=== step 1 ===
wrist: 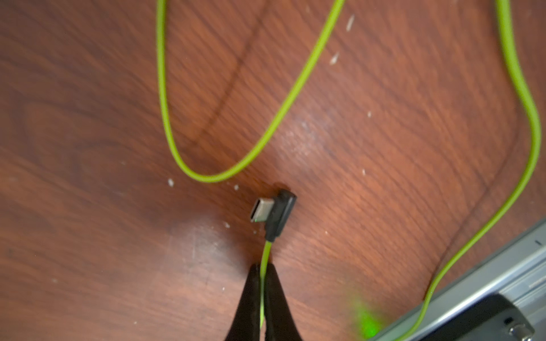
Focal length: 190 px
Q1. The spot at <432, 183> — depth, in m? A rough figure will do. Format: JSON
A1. {"estimate_m": 0.09}

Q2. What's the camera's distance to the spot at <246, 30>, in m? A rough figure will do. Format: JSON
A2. {"estimate_m": 0.06}

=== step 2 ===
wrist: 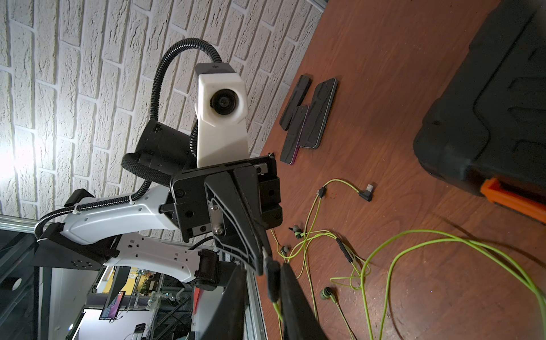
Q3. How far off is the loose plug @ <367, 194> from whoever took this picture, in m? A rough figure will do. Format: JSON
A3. {"estimate_m": 0.27}

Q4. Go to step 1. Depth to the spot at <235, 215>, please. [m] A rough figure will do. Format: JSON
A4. {"estimate_m": 0.08}

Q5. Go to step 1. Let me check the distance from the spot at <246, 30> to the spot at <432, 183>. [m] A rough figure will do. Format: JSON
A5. {"estimate_m": 0.10}

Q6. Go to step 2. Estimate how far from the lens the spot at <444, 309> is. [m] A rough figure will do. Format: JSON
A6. {"estimate_m": 0.17}

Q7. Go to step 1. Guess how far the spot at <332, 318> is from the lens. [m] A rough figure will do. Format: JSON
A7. {"estimate_m": 0.12}

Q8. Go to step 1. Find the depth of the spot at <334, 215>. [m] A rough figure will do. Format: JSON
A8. {"estimate_m": 0.09}

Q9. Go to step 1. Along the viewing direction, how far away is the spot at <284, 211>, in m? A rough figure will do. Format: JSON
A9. {"estimate_m": 0.07}

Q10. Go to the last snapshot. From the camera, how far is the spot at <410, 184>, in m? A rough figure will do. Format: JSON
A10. {"estimate_m": 0.22}

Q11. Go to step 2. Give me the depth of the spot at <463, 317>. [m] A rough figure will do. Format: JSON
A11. {"estimate_m": 0.16}

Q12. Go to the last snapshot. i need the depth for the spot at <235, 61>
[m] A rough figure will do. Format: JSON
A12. {"estimate_m": 0.62}

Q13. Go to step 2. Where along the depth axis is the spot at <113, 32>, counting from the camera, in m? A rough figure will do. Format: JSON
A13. {"estimate_m": 0.52}

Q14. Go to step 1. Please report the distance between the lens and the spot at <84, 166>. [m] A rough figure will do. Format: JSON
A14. {"estimate_m": 0.06}

